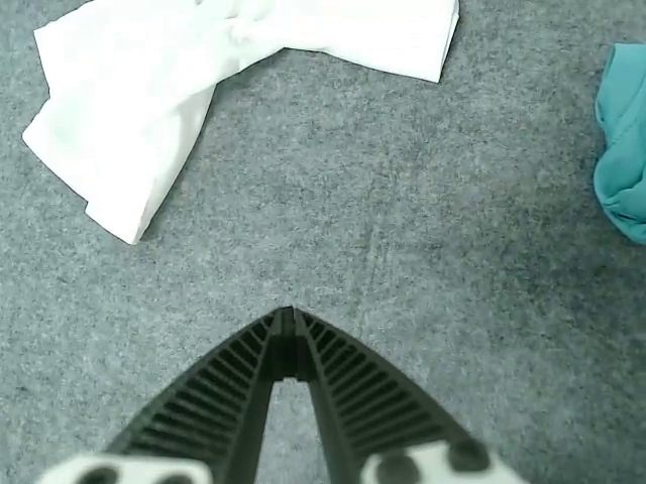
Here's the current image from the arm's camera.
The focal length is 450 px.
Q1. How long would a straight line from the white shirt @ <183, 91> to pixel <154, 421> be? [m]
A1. 0.259 m

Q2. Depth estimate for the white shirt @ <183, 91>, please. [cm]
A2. 30.1 cm

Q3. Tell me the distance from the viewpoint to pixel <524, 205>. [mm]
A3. 279 mm

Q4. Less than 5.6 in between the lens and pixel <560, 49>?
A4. No

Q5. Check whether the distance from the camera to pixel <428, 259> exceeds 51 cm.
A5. No

